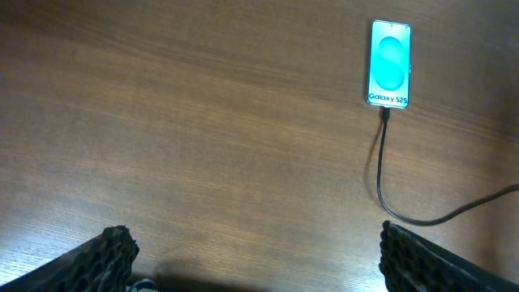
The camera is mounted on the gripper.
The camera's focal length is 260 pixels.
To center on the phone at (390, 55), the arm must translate right.
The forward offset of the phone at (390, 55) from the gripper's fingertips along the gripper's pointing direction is 39 cm.
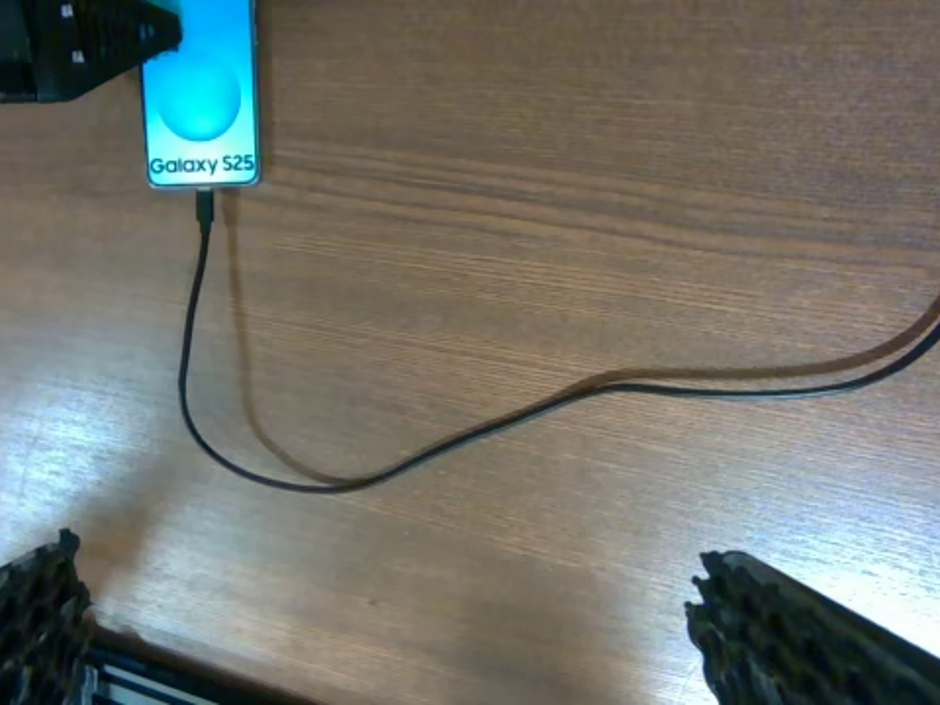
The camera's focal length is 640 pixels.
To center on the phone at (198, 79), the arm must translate left.
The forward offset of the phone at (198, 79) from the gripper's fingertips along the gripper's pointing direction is 33 cm.
